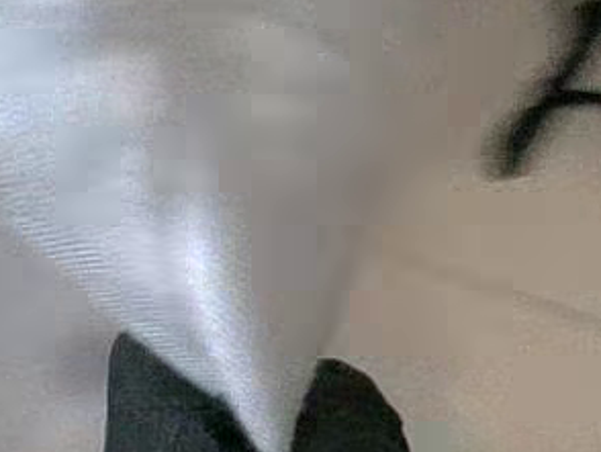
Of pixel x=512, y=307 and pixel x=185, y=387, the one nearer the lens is pixel x=185, y=387.
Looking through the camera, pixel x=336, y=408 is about 6.8 centimetres away.
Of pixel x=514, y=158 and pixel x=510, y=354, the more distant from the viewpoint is pixel x=514, y=158.
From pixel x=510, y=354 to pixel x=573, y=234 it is 14.8 centimetres.
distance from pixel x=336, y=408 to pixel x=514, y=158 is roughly 92.2 centimetres
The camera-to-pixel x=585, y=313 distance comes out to 83.0 centimetres.
